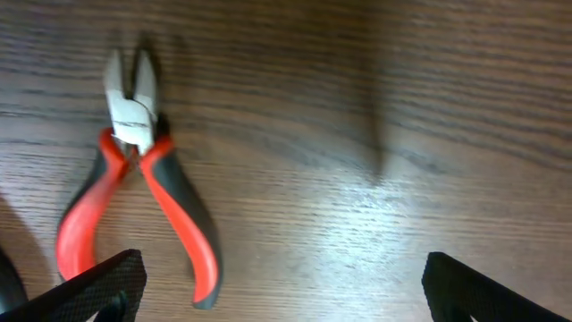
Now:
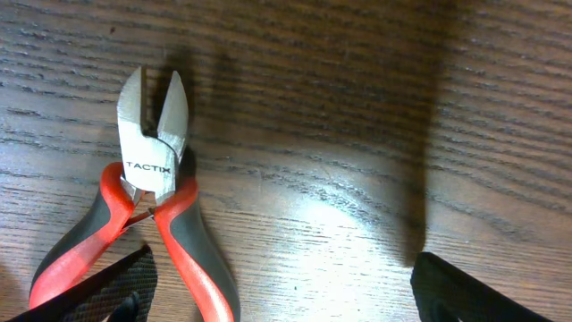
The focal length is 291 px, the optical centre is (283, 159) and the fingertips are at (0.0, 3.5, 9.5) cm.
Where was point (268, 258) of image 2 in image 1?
[242, 203]
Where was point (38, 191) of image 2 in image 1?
[48, 156]
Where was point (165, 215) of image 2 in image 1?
[148, 161]
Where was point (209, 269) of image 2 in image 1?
[188, 208]
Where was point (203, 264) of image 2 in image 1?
[184, 205]
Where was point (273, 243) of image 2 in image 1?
[243, 188]
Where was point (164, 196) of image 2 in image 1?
[146, 148]
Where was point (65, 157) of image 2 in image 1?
[67, 126]
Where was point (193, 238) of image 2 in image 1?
[172, 181]
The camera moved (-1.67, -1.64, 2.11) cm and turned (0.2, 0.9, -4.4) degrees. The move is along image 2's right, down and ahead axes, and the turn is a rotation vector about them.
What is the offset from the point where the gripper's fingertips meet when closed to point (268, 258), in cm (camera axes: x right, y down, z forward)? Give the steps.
Same point in image 1: (242, 203)
Lens distortion: small
Corrected for the turn = (242, 203) rotated by (-0.2, -0.9, 4.4) degrees = (234, 201)
Disparity in y = 201 - 258 = -57 px
Pixels from centre = 201 - 159 = 42 px
Depth = (focal length * move down - pixels from centre * move ahead) / disparity = (291 * (-1.64) - 42 * 2.11) / (-57) = (-477.24 - 88.62) / (-57) = -565.86 / (-57) = 9.9 cm
Right of the camera = (x - centre x) * depth / focal length = (268 - 283) * 9.9 / 291 = -0.5 cm
Down from the camera = (y - centre y) * depth / focal length = (258 - 159) * 9.9 / 291 = 3.4 cm
From the fingertips = (right, down, depth) - fingertips = (-0.5, 3.4, 9.9) - (0.0, 3.5, 9.5) = (-0.5, -0.1, 0.4) cm
Would closing now pinch that exact spot? yes
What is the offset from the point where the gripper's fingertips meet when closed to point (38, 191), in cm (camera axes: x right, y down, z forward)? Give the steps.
Same point in image 1: (48, 156)
Lens distortion: small
Corrected for the turn = (48, 156) rotated by (-0.2, -0.9, 4.4) degrees = (41, 139)
Disparity in y = 139 - 191 = -52 px
Pixels from centre = 139 - 159 = -20 px
Depth = (focal length * move down - pixels from centre * move ahead) / disparity = (291 * (-1.64) - (-20) * 2.11) / (-52) = (-477.24 - (-42.2)) / (-52) = -435.04 / (-52) = 8.4 cm
Right of the camera = (x - centre x) * depth / focal length = (38 - 283) * 8.4 / 291 = -7.1 cm
Down from the camera = (y - centre y) * depth / focal length = (191 - 159) * 8.4 / 291 = 0.9 cm
From the fingertips = (right, down, depth) - fingertips = (-7.1, 0.9, 8.4) - (0.0, 3.5, 9.5) = (-7.1, -2.6, -1.1) cm
Would closing now pinch that exact spot? no
